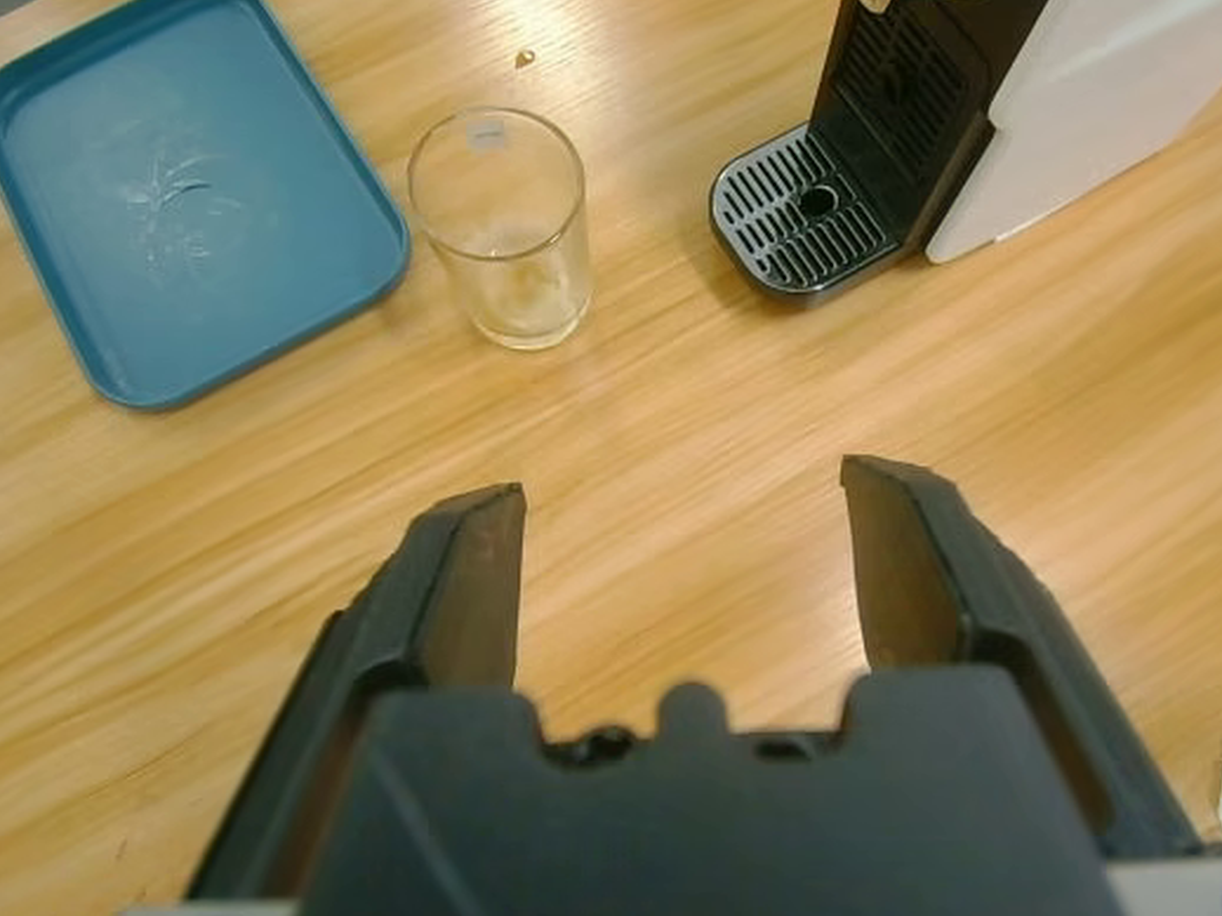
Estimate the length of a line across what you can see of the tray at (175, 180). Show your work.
Real size ≈ 17.3 cm
Opposite edges: (33, 266), (331, 109)
Apparent size = sqrt((331 - 33)^2 + (266 - 109)^2) = 337 px
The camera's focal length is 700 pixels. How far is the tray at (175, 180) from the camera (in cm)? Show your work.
Distance from the camera = focal length * real size / apparent size = 700 * 17.3 / 337 = 35.9 cm
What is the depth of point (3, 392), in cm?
34.3
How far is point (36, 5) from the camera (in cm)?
39.2
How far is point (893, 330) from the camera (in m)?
0.366
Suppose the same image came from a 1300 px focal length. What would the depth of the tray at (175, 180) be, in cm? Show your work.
Distance from the camera = focal length * real size / apparent size = 1300 * 17.3 / 337 = 66.7 cm
